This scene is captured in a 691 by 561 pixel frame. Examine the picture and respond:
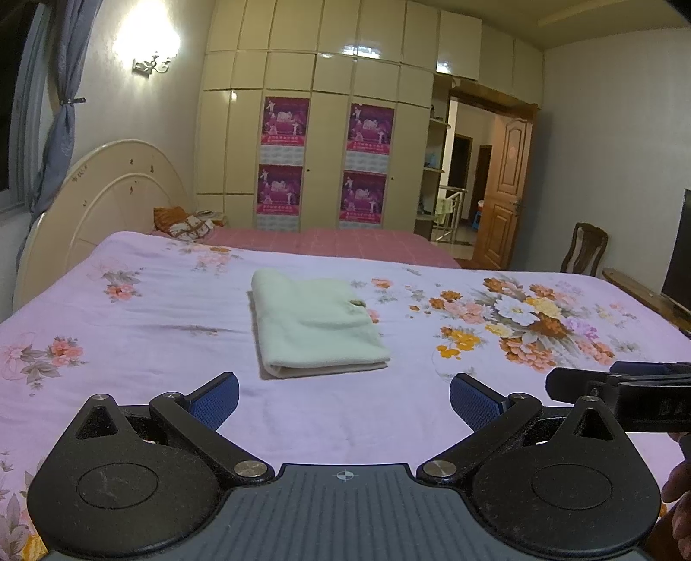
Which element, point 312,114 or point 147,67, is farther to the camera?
point 312,114

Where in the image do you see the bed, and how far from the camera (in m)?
(130, 328), 0.457 m

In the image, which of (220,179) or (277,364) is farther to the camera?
(220,179)

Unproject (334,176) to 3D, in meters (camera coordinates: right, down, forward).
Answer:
(-0.102, -1.107, 2.801)

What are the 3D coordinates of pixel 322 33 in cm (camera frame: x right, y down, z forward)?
(-21.0, -239.8, 217.6)

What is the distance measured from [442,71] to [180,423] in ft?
11.202

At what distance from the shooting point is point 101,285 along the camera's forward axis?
52.7 cm

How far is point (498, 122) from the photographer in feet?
10.647

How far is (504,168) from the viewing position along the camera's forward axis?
10.625 ft

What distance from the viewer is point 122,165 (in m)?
1.295

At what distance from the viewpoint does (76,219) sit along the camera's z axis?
0.993 meters

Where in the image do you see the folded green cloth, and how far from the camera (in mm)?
(315, 324), 508 mm

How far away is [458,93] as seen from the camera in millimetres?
2984

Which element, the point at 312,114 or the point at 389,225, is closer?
the point at 312,114

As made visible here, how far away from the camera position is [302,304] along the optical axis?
1.796 feet

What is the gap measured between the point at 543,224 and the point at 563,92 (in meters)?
1.511

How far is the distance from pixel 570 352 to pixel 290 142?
2.717 m

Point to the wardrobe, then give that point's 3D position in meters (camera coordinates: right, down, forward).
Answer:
[320,130], at (-0.230, -1.498, 2.596)

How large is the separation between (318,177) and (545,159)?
2434mm

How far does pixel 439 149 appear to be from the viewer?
3.158 meters
